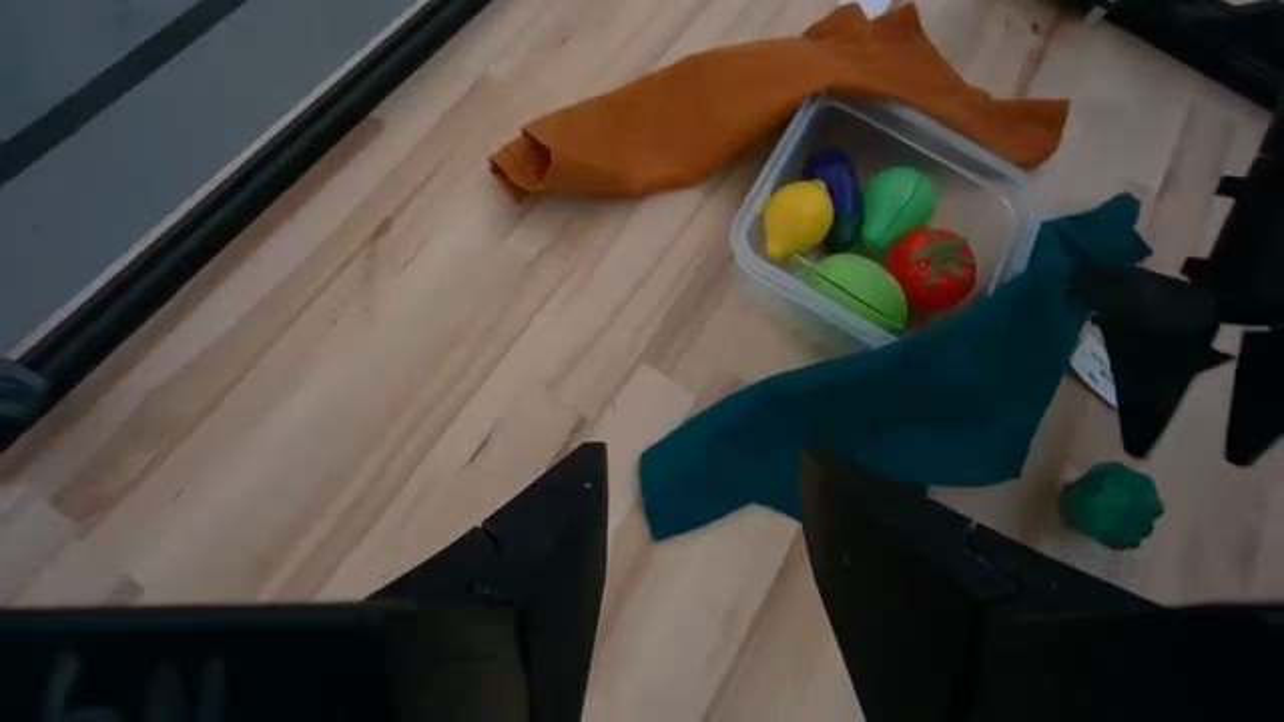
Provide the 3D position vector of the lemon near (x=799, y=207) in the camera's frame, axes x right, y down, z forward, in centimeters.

[10.0, -10.4, 42.3]

